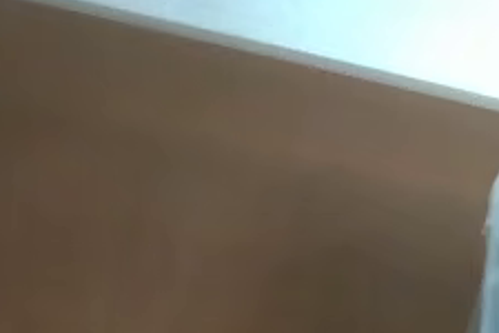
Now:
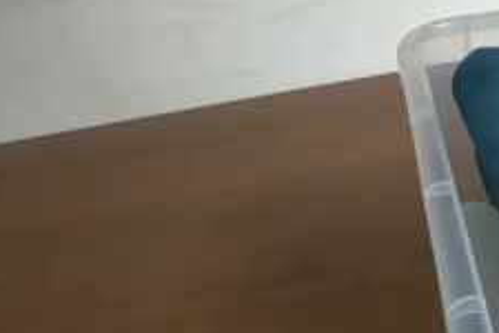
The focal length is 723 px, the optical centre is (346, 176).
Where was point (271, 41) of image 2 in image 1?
[376, 20]
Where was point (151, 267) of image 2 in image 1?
[203, 214]
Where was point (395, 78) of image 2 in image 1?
[471, 102]
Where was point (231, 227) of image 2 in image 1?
[282, 203]
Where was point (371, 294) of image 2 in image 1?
[381, 330]
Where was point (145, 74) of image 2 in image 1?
[250, 0]
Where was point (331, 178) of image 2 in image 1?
[382, 190]
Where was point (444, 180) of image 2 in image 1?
out of view
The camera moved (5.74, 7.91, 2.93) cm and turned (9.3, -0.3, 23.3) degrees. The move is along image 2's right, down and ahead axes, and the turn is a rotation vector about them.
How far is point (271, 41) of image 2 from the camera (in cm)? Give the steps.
Same point in image 1: (376, 20)
Lens distortion: small
Corrected for the turn = (376, 20) rotated by (-9.3, 0.3, -23.3) degrees = (339, 137)
Shift in y = 137 - 41 = 96 px
Pixels from centre = 137 - 176 = -39 px
Depth = (focal length * move down - pixels from centre * move ahead) / shift = (723 * 7.91 - (-39) * 2.93) / 96 = (5718.93 - (-114.27)) / 96 = 5833.2 / 96 = 60.8 cm
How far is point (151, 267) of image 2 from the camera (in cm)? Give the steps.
Same point in image 1: (203, 214)
Lens distortion: small
Corrected for the turn = (203, 214) rotated by (-9.3, 0.3, -23.3) degrees = (254, 385)
Shift in y = 385 - 267 = 118 px
Pixels from centre = 385 - 176 = 209 px
Depth = (focal length * move down - pixels from centre * move ahead) / shift = (723 * 7.91 - 209 * 2.93) / 118 = (5718.93 - 612.37) / 118 = 5106.56 / 118 = 43.3 cm
